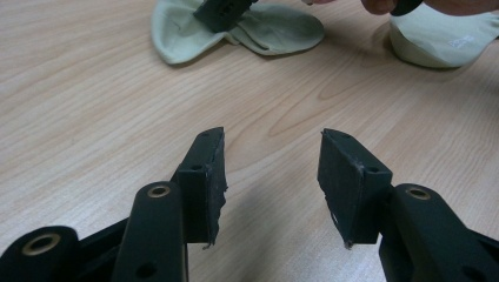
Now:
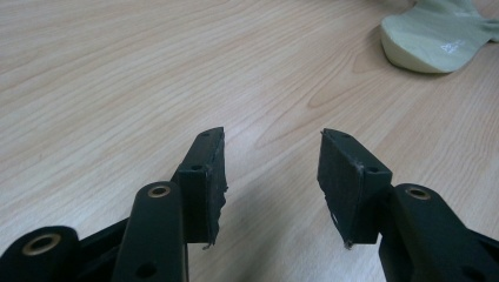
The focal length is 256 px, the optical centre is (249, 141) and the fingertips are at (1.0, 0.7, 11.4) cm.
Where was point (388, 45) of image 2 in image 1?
[397, 41]
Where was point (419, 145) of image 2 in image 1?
[426, 136]
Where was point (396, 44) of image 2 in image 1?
[404, 39]
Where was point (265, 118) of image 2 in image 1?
[277, 109]
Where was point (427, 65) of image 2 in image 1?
[435, 59]
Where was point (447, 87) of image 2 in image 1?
[455, 81]
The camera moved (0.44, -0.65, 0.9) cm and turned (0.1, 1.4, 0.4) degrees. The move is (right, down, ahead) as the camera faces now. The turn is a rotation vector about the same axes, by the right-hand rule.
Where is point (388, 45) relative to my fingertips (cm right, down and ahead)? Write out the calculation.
Match in image 1: (397, 41)
Lens distortion: small
Without the rotation = (397, 41) rotated by (-0.1, -1.4, -0.4) degrees = (388, 42)
Disparity in y = 42 − 45 = -3 px, too small to triangulate
Depth by eye ≈ 20.7 cm
Right of the camera ≈ 11.4 cm
Down from the camera ≈ -7.8 cm
From the fingertips = (right, down, depth) − fingertips = (11.4, -7.8, 20.7) − (1.0, 0.7, 11.4) = (10.4, -8.5, 9.3) cm
Between the fingers? no
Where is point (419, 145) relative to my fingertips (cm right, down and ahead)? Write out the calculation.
Match in image 1: (426, 136)
Lens distortion: small, but the parallax is too slight for a reliable depth
Depth by eye ≈ 16.1 cm
Right of the camera = (x − centre x) × depth / focal length = (419 − 249) × 16.1 / 256 = 10.7 cm
Down from the camera = (y − centre y) × depth / focal length = (145 − 141) × 16.1 / 256 = 0.3 cm
From the fingertips = (right, down, depth) − fingertips = (10.7, 0.3, 16.1) − (1.0, 0.7, 11.4) = (9.7, -0.4, 4.7) cm
Between the fingers? no
